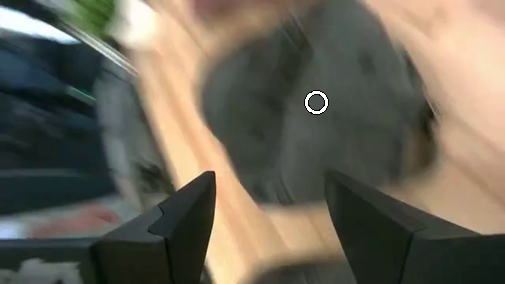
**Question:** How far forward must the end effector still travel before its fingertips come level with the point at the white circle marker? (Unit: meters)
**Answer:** 0.138

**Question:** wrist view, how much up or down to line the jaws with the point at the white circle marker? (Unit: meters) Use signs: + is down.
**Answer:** -0.007

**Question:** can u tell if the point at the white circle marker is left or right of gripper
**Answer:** right

